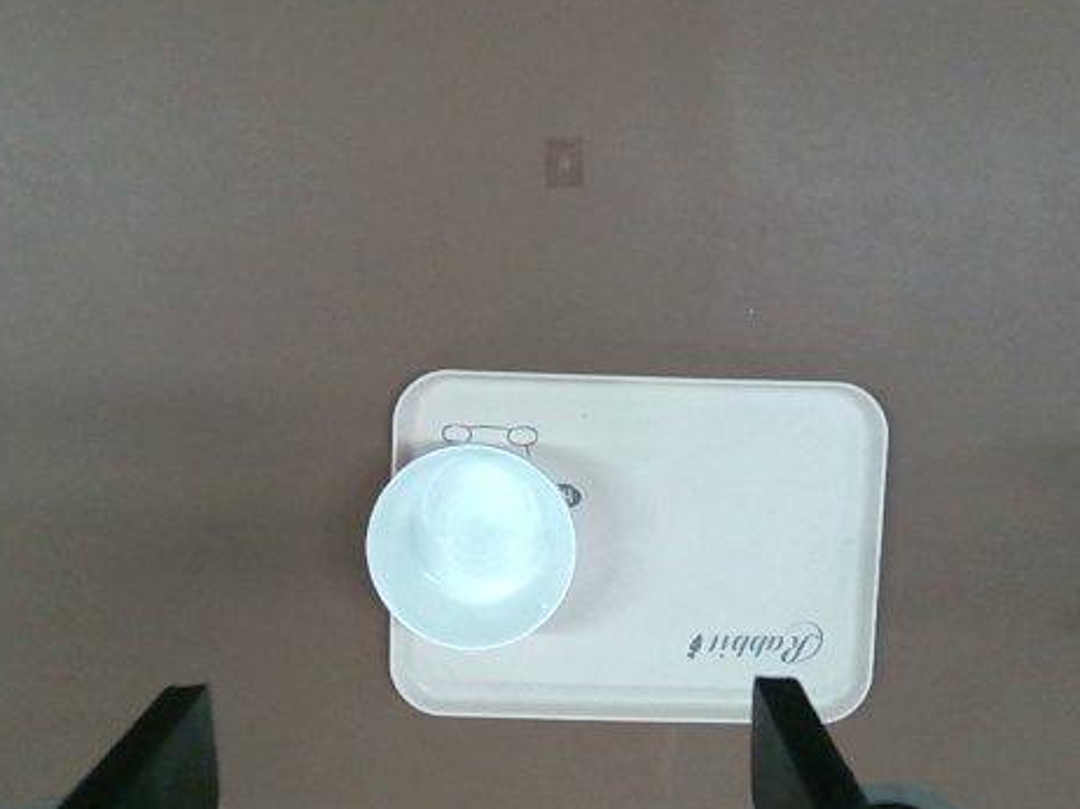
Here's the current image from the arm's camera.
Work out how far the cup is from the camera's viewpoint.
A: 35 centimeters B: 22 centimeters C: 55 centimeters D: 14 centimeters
C: 55 centimeters
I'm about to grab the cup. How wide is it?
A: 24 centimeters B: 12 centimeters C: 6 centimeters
B: 12 centimeters
